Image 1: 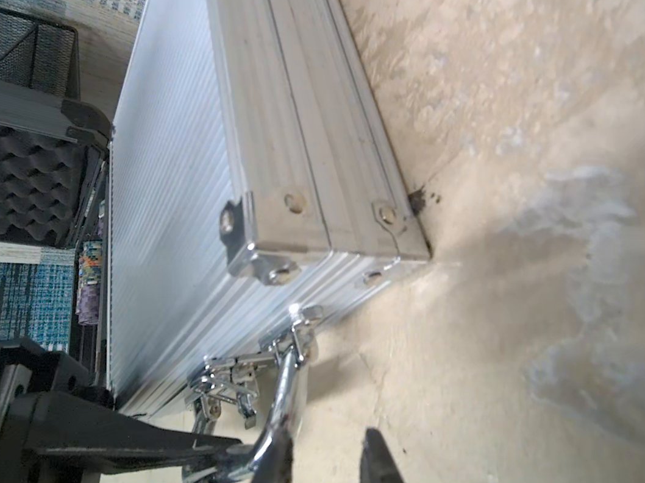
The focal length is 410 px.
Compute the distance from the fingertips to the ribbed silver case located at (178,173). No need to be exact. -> 13 centimeters
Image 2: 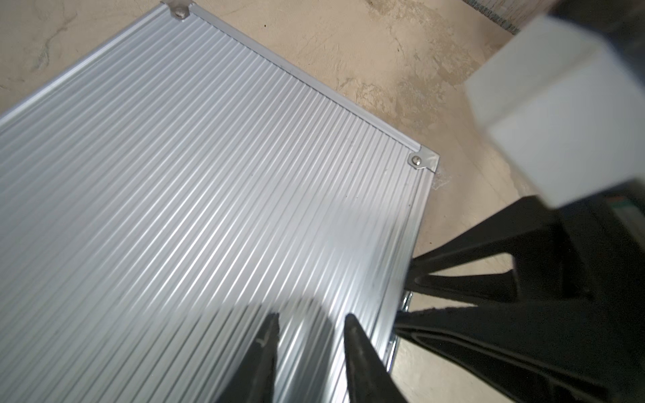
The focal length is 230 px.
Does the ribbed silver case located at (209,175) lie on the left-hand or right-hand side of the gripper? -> Left
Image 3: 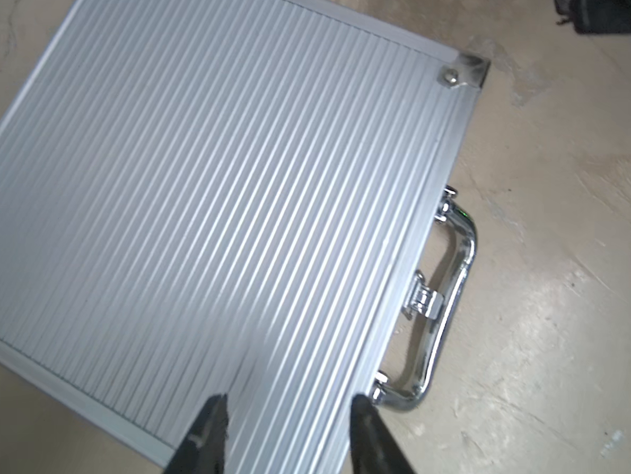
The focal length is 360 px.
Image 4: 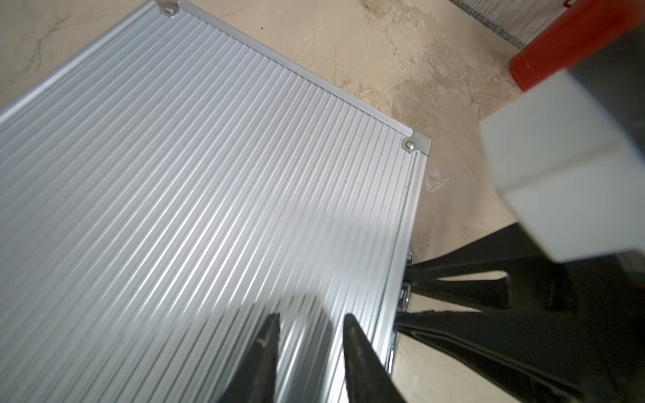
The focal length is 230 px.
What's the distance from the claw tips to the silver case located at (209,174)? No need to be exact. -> 8 centimeters
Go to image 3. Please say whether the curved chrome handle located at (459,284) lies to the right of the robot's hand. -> Yep
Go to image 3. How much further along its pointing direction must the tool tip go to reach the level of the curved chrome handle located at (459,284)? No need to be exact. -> 10 centimeters
